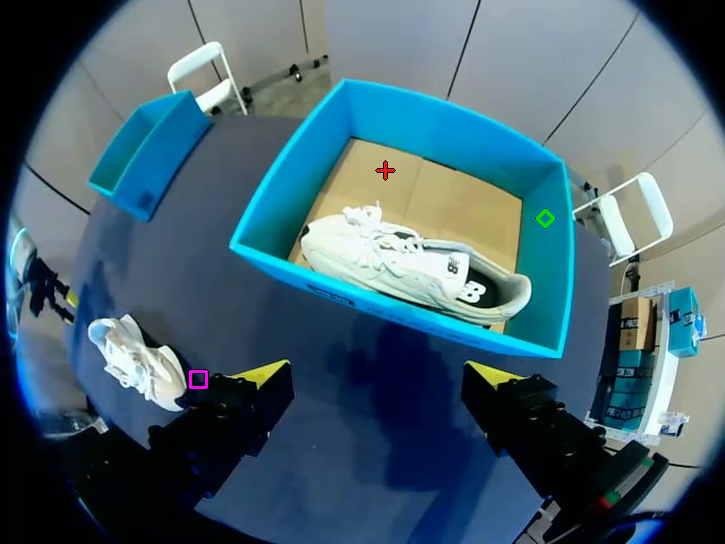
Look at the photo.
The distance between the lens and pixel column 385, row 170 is 38.4 centimetres.
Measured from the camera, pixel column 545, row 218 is 29.8 centimetres away.
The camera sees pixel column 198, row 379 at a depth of 29.5 centimetres.
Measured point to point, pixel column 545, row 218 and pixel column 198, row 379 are 62.6 centimetres apart.
